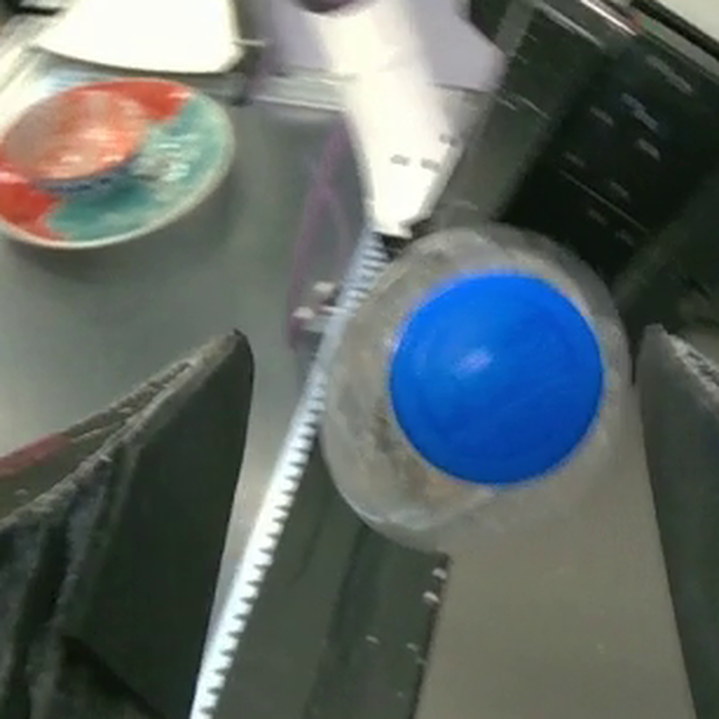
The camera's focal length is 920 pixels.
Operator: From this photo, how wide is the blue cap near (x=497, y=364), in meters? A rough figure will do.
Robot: Somewhere near 0.03 m.
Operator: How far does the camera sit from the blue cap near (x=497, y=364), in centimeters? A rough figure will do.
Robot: The depth is 12 cm.
